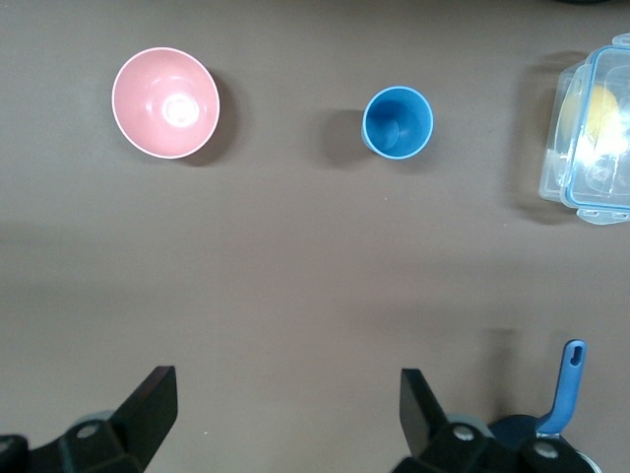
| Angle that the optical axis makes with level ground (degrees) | 80 |
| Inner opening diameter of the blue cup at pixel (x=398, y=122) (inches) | 3.0 |
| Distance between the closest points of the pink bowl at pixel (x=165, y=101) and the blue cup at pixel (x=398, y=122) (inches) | 7.4 |
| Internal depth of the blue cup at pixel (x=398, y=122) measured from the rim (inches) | 3.9 |
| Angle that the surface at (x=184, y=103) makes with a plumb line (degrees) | 83 |
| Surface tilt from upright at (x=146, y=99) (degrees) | 53 |
